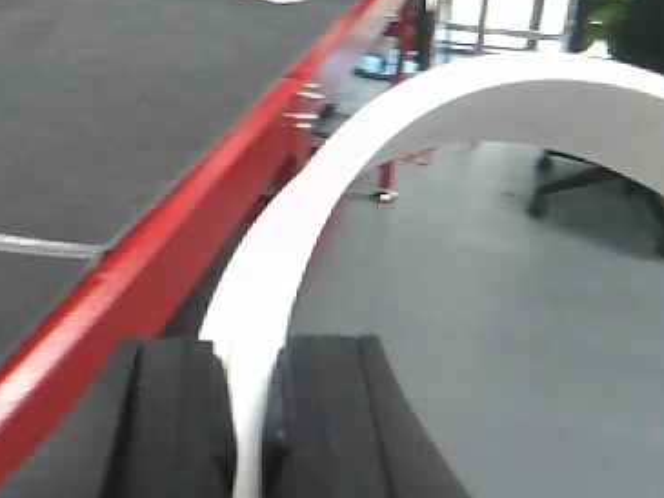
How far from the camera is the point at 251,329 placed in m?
0.116

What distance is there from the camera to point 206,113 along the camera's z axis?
1.171 metres

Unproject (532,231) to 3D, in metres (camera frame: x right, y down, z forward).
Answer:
(0.579, -0.056, 2.744)

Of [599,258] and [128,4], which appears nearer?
[128,4]

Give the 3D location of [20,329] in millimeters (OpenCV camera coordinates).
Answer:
(-238, 63, 685)

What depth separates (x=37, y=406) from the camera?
59.5 cm

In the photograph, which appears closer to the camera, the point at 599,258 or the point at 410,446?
the point at 410,446

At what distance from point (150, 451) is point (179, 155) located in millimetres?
963

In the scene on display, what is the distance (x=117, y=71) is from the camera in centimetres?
131.9

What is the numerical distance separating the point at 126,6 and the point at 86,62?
0.419m

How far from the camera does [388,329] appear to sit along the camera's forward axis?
218.5 cm

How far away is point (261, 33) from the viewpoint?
156.8cm

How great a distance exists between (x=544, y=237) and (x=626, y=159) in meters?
2.568

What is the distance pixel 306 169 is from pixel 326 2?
5.785 ft

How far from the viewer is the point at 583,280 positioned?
8.172 ft

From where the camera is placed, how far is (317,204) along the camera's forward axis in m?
0.146

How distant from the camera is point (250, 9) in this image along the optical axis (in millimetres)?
1739

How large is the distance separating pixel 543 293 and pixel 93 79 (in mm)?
1473

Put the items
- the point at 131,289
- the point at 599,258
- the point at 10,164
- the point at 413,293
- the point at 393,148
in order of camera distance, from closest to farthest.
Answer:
the point at 393,148
the point at 131,289
the point at 10,164
the point at 413,293
the point at 599,258

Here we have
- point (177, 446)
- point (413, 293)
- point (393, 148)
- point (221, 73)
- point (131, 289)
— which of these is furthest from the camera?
point (413, 293)

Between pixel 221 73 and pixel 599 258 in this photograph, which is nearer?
pixel 221 73

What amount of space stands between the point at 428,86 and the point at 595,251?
8.435ft

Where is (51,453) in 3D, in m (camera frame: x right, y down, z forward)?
(-0.028, 0.020, 0.091)
